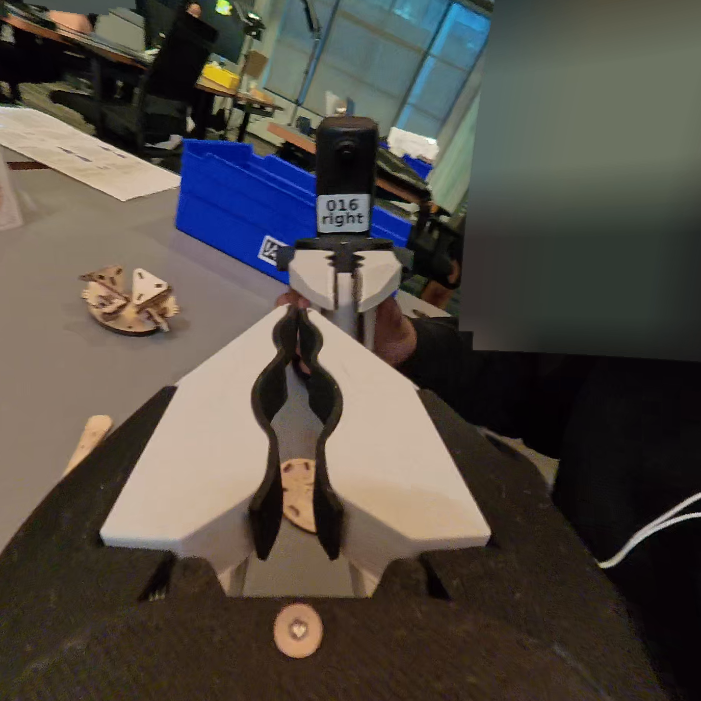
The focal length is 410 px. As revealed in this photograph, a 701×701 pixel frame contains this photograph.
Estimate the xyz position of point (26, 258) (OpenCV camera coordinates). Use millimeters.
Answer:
(-265, -75, 306)

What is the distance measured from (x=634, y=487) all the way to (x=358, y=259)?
210 millimetres

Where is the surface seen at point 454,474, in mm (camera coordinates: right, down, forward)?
(18, 23, 78)

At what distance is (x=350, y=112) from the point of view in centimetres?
193.1

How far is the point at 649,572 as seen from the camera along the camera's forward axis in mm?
234

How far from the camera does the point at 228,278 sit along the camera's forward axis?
1.461 ft

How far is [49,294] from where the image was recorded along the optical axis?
0.285m

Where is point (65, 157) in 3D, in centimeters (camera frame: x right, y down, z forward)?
(-38.9, -26.2, 51.6)

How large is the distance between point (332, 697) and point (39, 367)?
263 mm

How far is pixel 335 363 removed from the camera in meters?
0.104

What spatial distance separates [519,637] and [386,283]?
0.571 feet

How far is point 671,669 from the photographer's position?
208 mm

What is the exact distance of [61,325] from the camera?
0.870 ft

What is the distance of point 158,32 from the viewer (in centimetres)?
282.4

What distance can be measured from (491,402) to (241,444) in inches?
14.62

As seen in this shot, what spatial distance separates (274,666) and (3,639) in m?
0.036

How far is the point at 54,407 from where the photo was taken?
21.2 centimetres
